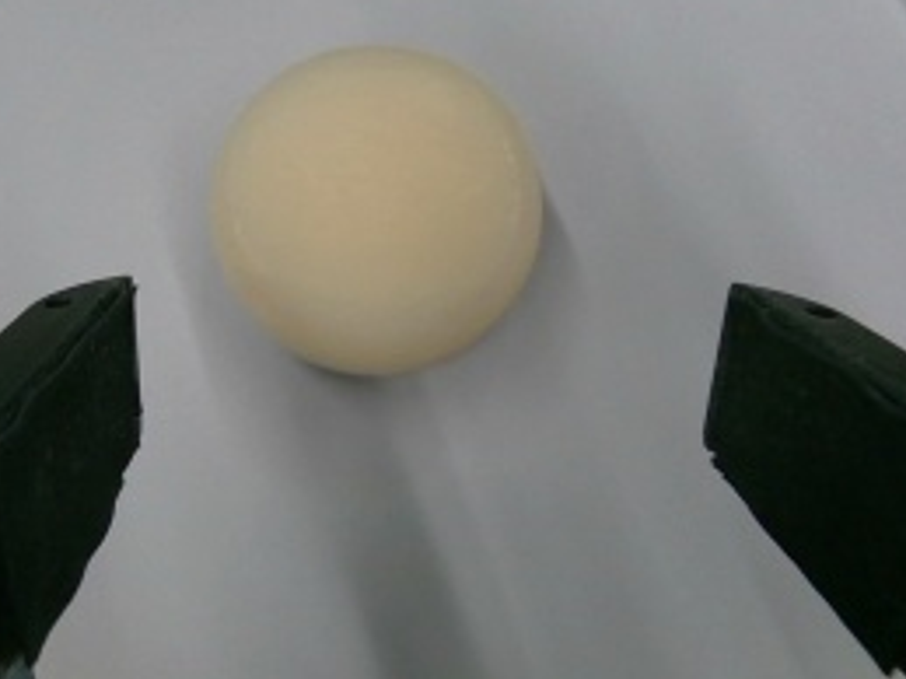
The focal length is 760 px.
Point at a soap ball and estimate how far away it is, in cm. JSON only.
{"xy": [379, 176], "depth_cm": 14.2}
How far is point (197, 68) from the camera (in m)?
0.191
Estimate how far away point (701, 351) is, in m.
0.170
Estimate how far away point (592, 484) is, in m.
0.162
